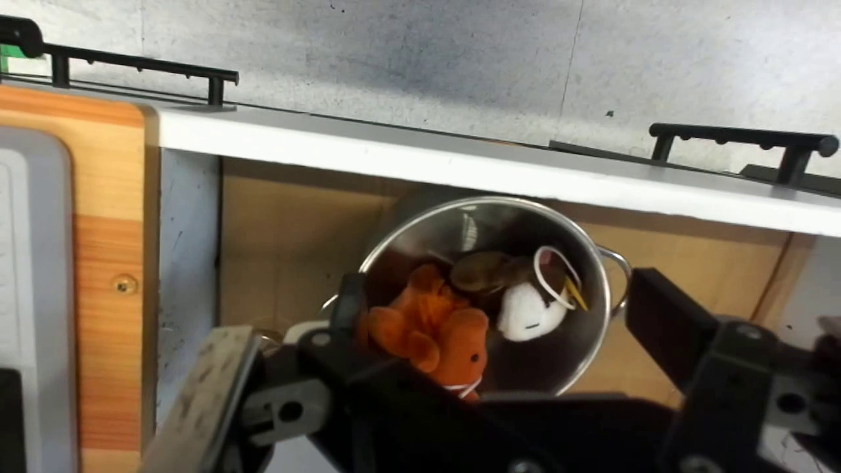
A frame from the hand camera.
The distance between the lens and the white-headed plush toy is 237 mm.
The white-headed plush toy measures 30 mm across.
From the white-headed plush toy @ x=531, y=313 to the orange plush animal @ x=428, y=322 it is 51 mm.
